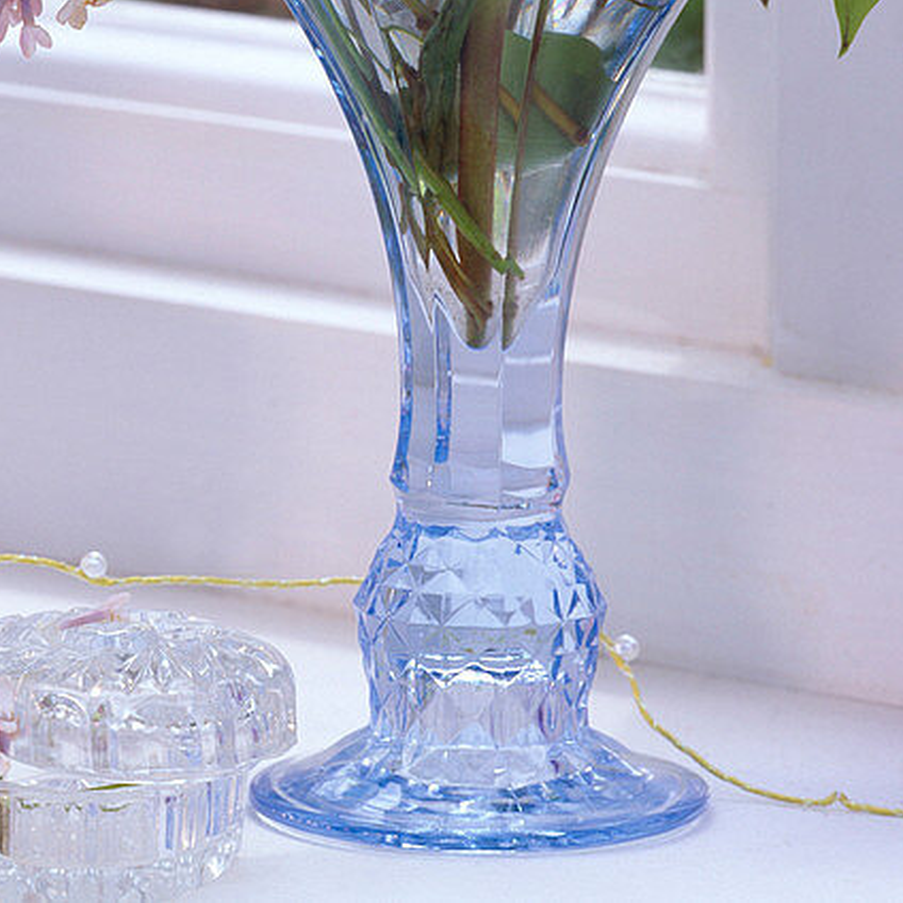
Input: In terms of depth, which comes first from the camera: the spot at pixel (x=297, y=141) or the spot at pixel (x=550, y=88)?
Output: spot at pixel (x=550, y=88)
Input: How far into the scene is the blue glass vase at pixel (x=478, y=248), counting from the camera? Answer in cm. Leave out the unit.
Output: 69.3
Input: Please report how much more distance separates the camera from the spot at pixel (x=214, y=243) than from the vase base at pixel (x=478, y=812). Answer in cm. Leave out the unit.
Output: 19.2
Input: Using depth, how far is the vase base at pixel (x=478, y=812) from the blue glass vase at pixel (x=478, y=248)? Answer in cm. Leave out the unit.
Output: 9.3
Input: Distance, the spot at pixel (x=214, y=243) to the spot at pixel (x=639, y=497)? Answer in cm. Leave out the unit.
Output: 11.9
Input: the depth at the spot at pixel (x=639, y=497)? Answer in cm. Leave out the unit.
Output: 81.3
